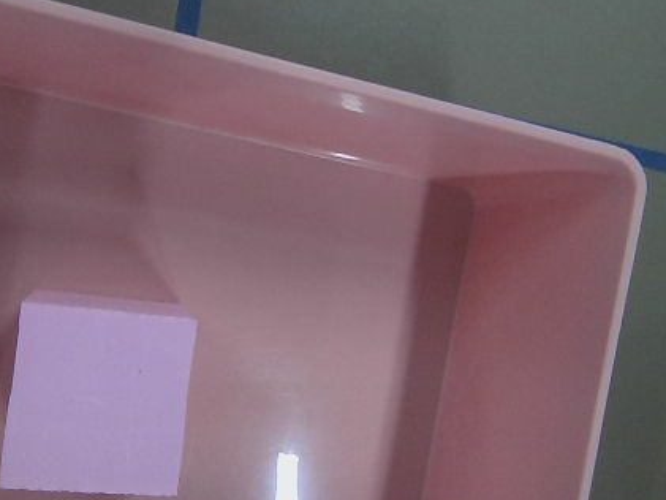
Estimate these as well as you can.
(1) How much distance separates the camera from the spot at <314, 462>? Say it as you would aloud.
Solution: Thirty-five centimetres
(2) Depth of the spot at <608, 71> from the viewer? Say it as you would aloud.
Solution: Thirty-nine centimetres
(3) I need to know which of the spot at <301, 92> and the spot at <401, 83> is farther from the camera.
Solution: The spot at <401, 83>
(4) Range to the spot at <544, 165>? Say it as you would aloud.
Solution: Thirty centimetres
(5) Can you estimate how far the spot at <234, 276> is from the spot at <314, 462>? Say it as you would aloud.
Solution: Ten centimetres
